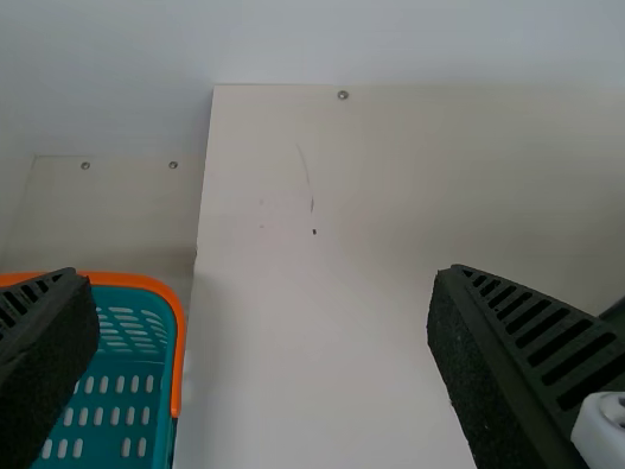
[request] Camera distance of pixel 454,158?
[reply] 55.2 centimeters
[request] Note to self: check how much farther pixel 155,357 is from the camera than pixel 397,347.
[reply] 6.7 centimeters
[request] How far back from the lens is pixel 126,425?
[reply] 47.3 centimeters
[request] How far back from the lens is pixel 69,103?
[reply] 62.1 centimeters
